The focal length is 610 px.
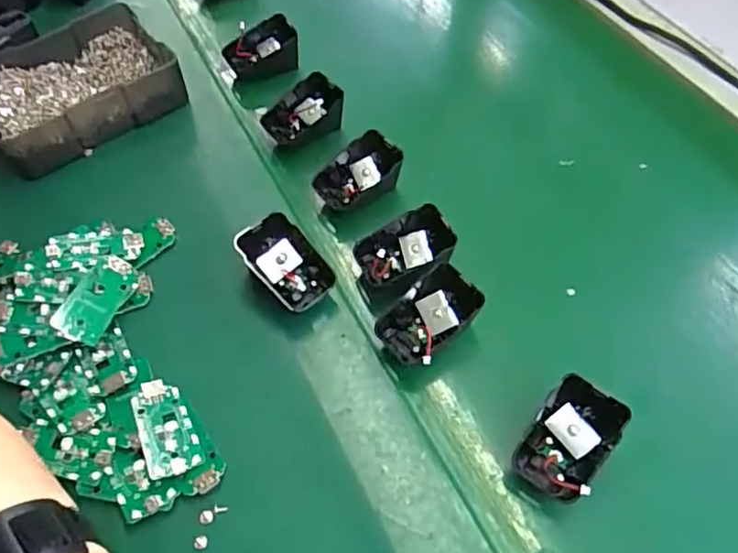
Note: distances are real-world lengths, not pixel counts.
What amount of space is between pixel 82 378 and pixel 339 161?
25.1 centimetres

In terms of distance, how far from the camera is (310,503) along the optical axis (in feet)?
1.192

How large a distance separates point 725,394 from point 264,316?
1.040 feet

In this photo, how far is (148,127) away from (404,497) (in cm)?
38.0

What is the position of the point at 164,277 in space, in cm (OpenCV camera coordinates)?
(-15.2, 0.1, 45.3)

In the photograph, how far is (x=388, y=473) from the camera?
0.368m

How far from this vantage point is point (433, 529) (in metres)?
0.349

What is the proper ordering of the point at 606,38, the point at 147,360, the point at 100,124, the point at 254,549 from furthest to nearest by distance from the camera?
the point at 606,38 > the point at 100,124 > the point at 147,360 > the point at 254,549

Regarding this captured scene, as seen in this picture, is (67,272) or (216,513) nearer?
(216,513)

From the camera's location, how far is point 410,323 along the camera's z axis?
0.422m

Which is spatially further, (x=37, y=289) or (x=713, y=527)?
(x=37, y=289)

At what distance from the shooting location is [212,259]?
1.522 feet

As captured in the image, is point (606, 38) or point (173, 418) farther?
point (606, 38)

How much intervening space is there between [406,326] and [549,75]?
1.335 feet

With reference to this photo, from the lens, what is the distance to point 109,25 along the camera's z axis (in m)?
0.568

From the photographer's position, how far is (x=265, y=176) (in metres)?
0.503

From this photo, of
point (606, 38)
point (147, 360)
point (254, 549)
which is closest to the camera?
point (254, 549)

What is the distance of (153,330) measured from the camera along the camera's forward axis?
0.428 meters

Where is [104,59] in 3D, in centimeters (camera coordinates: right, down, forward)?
(-24.7, -20.3, 56.9)

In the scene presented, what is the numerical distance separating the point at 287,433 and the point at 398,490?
0.254 ft

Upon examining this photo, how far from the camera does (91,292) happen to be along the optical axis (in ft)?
1.388

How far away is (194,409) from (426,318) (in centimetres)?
16.4

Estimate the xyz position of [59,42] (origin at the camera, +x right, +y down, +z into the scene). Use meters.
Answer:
(-0.289, -0.218, 0.566)
